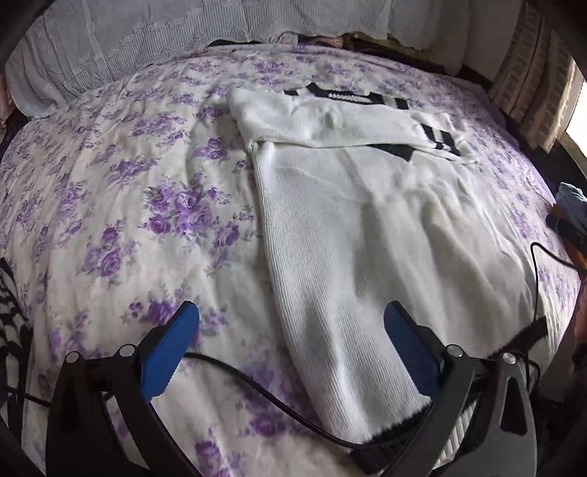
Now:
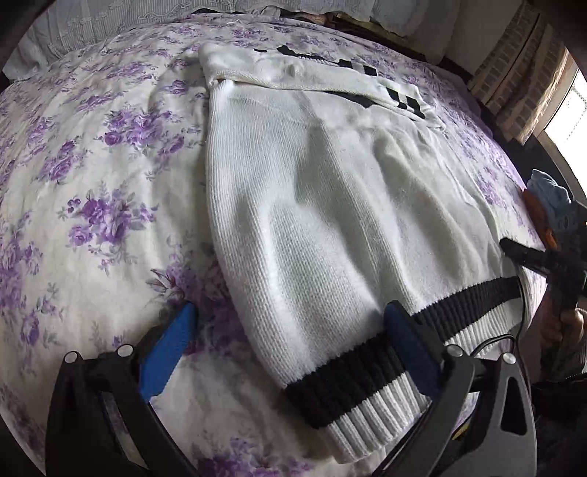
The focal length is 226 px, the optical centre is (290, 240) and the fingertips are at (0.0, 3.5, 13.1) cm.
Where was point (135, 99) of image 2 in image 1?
[172, 168]
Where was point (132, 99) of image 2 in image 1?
[169, 169]
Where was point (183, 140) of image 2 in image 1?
[238, 230]
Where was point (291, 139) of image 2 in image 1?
[345, 224]
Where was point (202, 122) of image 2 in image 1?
[252, 203]
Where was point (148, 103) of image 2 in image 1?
[186, 171]
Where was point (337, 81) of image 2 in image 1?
[377, 131]
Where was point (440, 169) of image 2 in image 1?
[479, 221]
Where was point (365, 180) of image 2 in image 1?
[416, 264]
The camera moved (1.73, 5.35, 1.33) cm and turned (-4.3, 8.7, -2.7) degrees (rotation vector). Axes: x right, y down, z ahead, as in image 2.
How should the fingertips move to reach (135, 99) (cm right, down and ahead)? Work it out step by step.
In image 1: (172, 168)
Lens distortion: too large to triangulate
Depth ≈ 15.6 cm
Right of the camera ≈ -16.0 cm
Down from the camera ≈ -14.6 cm
Offset = (right, down, depth) - fingertips = (-16.0, -14.6, 15.6) - (0.0, 3.5, 13.1) = (-16.0, -18.1, 2.5) cm
Between the fingers? no
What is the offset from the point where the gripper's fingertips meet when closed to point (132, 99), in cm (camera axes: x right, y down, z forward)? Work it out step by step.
In image 1: (169, 169)
Lens distortion: too large to triangulate
Depth ≈ 15.4 cm
Right of the camera ≈ -16.2 cm
Down from the camera ≈ -14.6 cm
Offset = (right, down, depth) - fingertips = (-16.2, -14.6, 15.4) - (0.0, 3.5, 13.1) = (-16.2, -18.1, 2.3) cm
Between the fingers? no
